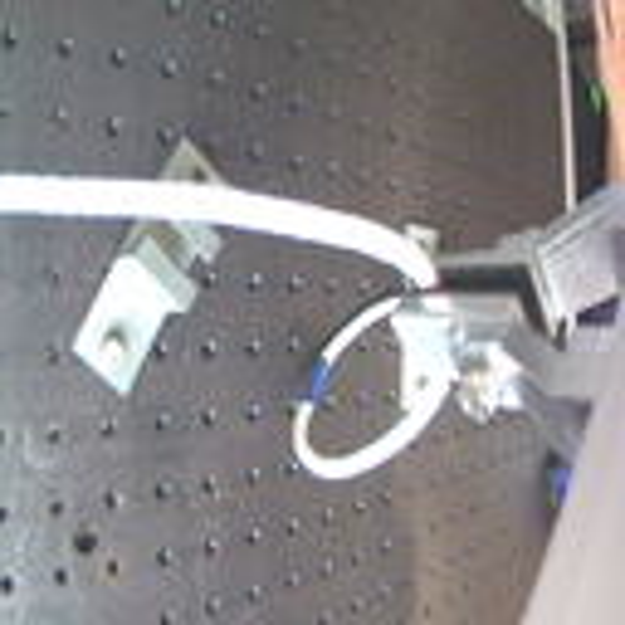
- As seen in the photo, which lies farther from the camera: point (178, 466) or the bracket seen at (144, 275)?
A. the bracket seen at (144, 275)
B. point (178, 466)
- B.
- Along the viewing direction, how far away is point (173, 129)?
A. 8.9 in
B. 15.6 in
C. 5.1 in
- A.
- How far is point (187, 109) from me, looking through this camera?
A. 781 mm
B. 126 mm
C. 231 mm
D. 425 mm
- C.
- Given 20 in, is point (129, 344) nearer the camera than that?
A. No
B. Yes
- B.
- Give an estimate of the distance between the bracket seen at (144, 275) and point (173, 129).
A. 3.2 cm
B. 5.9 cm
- B.
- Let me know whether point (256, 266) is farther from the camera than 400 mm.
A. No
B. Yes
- A.
